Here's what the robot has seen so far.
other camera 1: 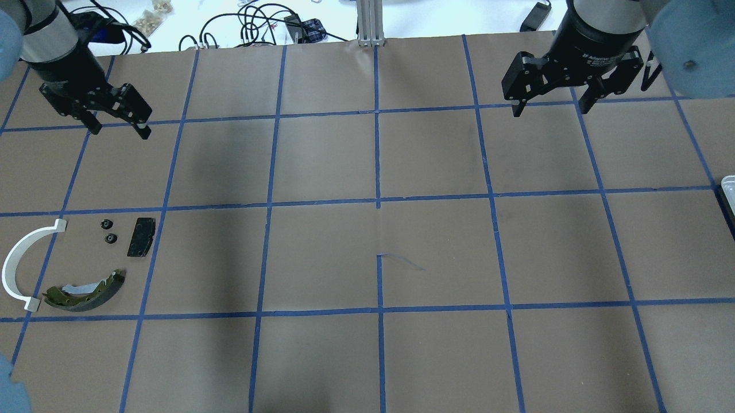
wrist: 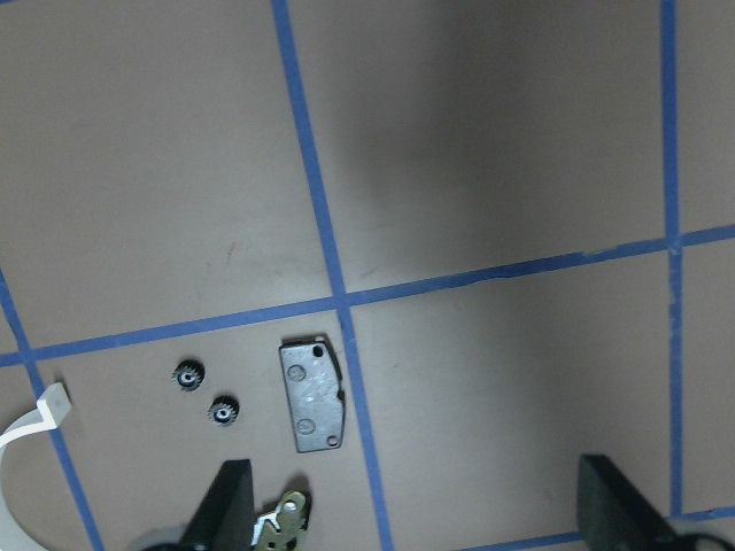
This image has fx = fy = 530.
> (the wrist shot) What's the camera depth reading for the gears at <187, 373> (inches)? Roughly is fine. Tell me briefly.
The depth is 16 inches.
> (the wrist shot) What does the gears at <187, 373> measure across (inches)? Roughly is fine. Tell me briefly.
Approximately 1 inch.
